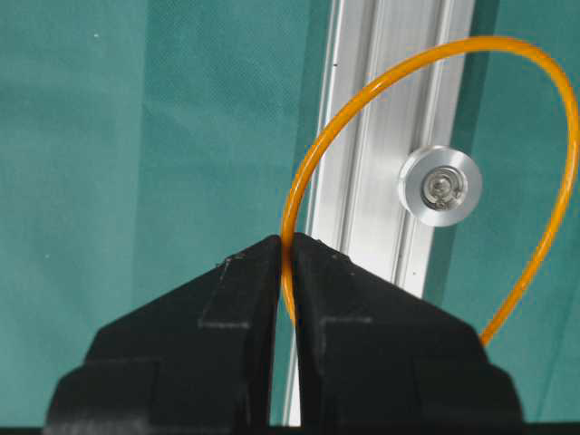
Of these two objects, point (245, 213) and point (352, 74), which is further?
point (245, 213)

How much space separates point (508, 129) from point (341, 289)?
0.771ft

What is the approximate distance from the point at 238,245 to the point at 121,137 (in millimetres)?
81

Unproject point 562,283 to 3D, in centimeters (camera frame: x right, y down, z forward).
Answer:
(15.7, 3.2, 33.4)

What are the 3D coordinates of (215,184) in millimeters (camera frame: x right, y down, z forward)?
(-36, -22, 301)

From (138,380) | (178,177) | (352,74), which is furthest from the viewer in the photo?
(178,177)

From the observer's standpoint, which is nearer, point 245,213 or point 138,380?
point 138,380

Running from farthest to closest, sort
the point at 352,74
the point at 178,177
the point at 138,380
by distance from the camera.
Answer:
the point at 178,177
the point at 352,74
the point at 138,380

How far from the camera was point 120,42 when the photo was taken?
0.906 ft

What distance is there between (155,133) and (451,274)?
0.579 feet

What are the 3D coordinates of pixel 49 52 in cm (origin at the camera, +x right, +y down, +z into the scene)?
(-11.1, -8.2, 27.5)

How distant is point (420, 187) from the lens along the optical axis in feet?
0.787

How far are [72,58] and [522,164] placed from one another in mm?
232

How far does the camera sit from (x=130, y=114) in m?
0.287

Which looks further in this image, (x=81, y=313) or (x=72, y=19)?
(x=81, y=313)

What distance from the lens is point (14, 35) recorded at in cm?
27.2

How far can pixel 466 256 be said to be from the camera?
0.325 metres

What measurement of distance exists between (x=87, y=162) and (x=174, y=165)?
0.043 metres

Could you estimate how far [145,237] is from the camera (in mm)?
308

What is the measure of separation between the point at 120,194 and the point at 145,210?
1.5 centimetres

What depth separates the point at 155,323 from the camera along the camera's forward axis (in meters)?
0.085

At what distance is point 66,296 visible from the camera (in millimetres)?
315

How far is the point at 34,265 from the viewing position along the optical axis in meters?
0.307
